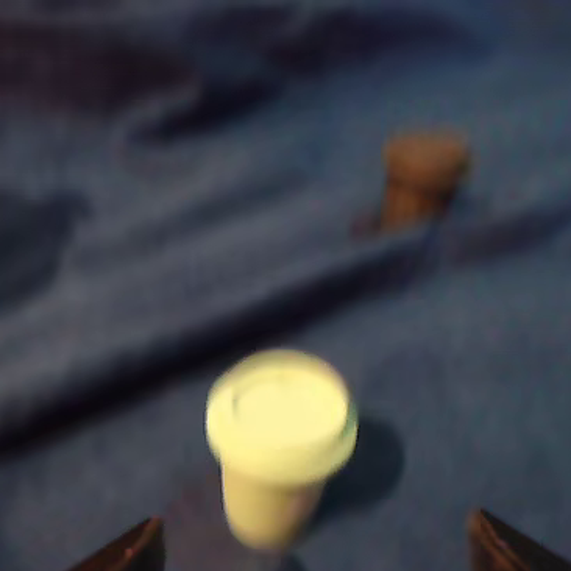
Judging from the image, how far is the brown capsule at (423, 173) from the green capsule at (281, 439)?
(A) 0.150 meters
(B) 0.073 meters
(A) 0.150 meters
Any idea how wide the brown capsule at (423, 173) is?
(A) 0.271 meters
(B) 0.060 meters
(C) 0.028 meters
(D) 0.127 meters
(C) 0.028 meters
